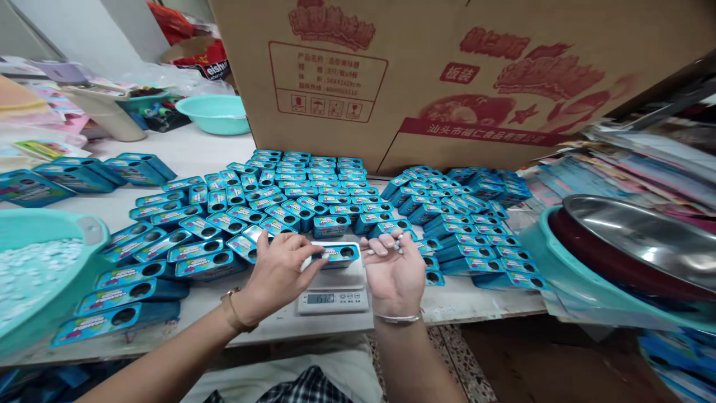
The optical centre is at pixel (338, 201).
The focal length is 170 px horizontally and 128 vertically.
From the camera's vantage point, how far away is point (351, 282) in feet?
1.172

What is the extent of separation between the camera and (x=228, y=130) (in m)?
0.761

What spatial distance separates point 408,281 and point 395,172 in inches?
21.13

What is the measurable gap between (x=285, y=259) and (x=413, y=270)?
162 mm

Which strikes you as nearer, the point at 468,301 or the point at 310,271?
the point at 310,271

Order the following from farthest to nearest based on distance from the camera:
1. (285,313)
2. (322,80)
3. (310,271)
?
1. (322,80)
2. (285,313)
3. (310,271)

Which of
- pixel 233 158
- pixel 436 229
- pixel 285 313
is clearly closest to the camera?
pixel 285 313

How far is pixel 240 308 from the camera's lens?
0.656 ft

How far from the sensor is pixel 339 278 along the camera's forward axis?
35.2 cm

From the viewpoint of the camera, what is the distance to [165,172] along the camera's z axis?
0.509 m

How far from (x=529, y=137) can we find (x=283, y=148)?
76.8cm

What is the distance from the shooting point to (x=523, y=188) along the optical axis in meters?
0.604

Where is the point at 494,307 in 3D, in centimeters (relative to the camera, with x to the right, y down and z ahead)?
(35.2, 31.7, 39.3)

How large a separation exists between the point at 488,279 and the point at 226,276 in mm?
567

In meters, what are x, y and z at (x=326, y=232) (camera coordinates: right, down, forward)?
(-0.029, 0.096, 0.411)

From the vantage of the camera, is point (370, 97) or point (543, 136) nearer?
point (370, 97)

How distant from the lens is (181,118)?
28.47 inches

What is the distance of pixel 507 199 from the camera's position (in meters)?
0.608

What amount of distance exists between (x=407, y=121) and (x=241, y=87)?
0.418m

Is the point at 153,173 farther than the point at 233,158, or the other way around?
the point at 233,158

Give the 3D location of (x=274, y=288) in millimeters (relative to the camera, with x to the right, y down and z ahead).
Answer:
(-76, 137, 206)

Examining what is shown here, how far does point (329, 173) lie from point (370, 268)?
36.7 centimetres

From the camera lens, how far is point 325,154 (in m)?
0.581
